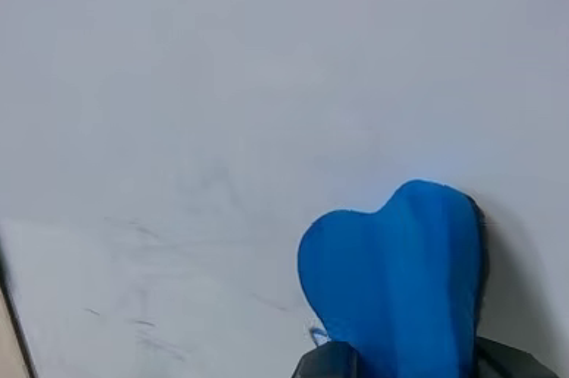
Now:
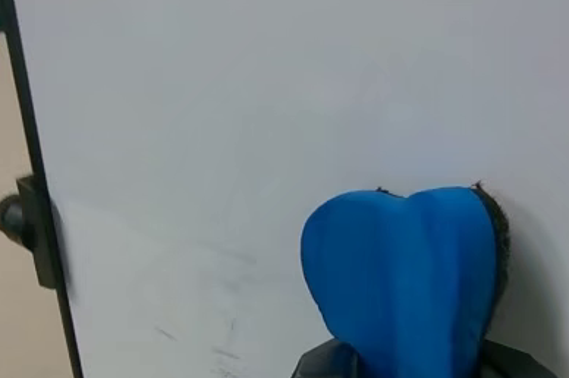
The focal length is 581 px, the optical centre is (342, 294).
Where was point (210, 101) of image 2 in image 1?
[97, 87]
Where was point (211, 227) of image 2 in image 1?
[115, 200]
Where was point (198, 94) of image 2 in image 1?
[87, 83]
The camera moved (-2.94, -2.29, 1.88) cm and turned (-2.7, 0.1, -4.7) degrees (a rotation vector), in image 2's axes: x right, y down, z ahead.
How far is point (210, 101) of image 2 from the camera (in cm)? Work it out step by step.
In image 1: (97, 87)
Lens distortion: small
With the camera's turn undone = (97, 87) rotated by (2.7, -0.1, 4.7) degrees = (110, 35)
Shift in x = 110 - 210 = -100 px
Pixels from centre = 110 - 342 = -232 px
Depth = (focal length × move right - pixels from centre × move ahead) / shift = (581 × (-2.94) - (-232) × 1.88) / (-100) = (-1708.14 - (-436.16)) / (-100) = -1271.98 / (-100) = 12.7 cm
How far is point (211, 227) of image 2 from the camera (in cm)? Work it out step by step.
In image 1: (115, 200)
Lens distortion: small
With the camera's turn undone = (115, 200) rotated by (2.7, -0.1, 4.7) degrees = (121, 153)
Shift in x = 121 - 211 = -90 px
Pixels from centre = 121 - 342 = -221 px
Depth = (focal length × move right - pixels from centre × move ahead) / shift = (581 × (-2.94) - (-221) × 1.88) / (-90) = (-1708.14 - (-415.48)) / (-90) = -1292.66 / (-90) = 14.4 cm
